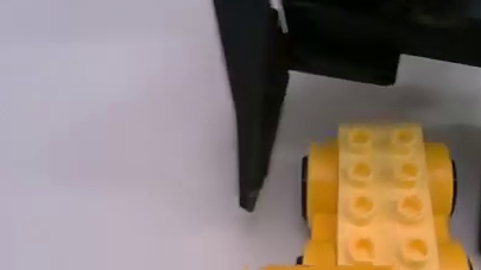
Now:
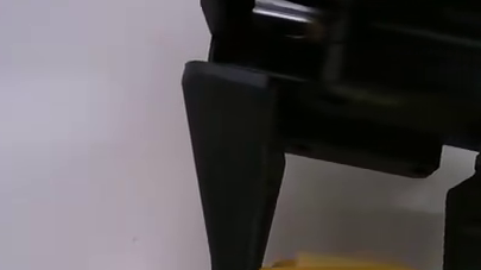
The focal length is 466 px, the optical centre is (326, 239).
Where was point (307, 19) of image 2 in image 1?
out of view
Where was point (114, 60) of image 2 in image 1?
[173, 21]
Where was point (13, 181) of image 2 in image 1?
[105, 107]
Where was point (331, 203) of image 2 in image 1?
[354, 114]
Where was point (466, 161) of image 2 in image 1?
[458, 82]
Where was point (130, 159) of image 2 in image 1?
[193, 90]
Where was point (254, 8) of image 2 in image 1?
out of view
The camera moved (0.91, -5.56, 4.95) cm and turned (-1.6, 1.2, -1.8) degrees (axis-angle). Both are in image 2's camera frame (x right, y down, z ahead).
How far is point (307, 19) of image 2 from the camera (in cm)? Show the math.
In image 1: out of view, so can't triangulate
Depth by eye ~ 10.3 cm
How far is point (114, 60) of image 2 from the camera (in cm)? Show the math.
In image 1: (173, 21)
Lens distortion: small
Without the rotation = (173, 21) rotated by (1.6, -1.2, 1.8) degrees = (167, -2)
Disparity in y = -2 - 60 = -62 px
Pixels from centre = -2 - 239 = -241 px
Depth = (focal length * move down - pixels from centre * move ahead) / disparity = (466 * (-5.56) - (-241) * 4.95) / (-62) = (-2590.96 - (-1192.95)) / (-62) = -1398.01 / (-62) = 22.5 cm
